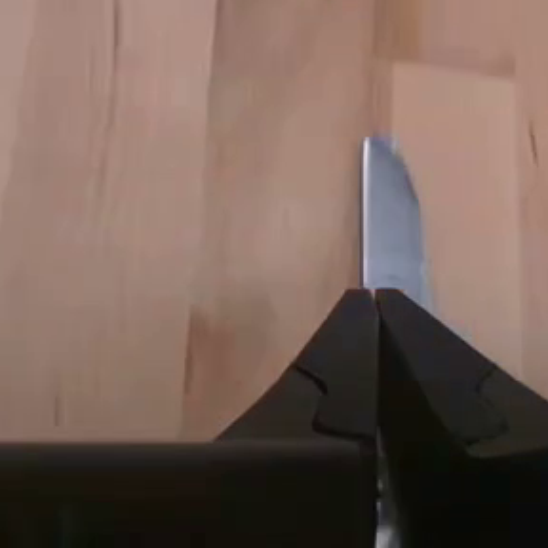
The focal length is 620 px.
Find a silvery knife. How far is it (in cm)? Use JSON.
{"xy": [389, 225], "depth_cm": 17.0}
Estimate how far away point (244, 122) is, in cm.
16.7
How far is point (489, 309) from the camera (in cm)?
17.2
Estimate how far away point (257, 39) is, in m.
0.17
